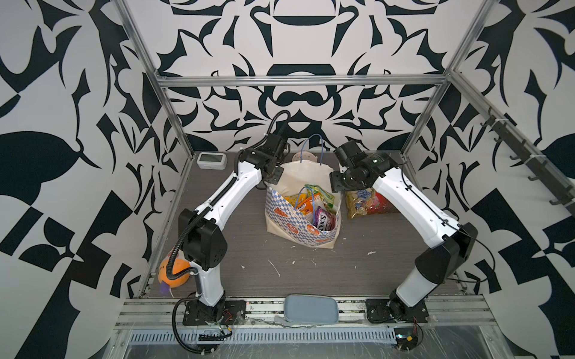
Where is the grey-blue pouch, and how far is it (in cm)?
(299, 309), 73.3 cm
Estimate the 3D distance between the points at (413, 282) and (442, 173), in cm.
61.0
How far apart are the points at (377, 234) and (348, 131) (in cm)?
53.3
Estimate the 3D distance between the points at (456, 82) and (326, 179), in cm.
61.4
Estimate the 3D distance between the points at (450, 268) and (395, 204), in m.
0.16
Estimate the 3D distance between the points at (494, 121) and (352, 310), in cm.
75.5
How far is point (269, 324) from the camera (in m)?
0.73
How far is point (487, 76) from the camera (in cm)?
76.9
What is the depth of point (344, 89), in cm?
101.0
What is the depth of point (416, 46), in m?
0.86
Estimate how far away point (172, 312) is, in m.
0.70
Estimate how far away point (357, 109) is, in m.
1.09
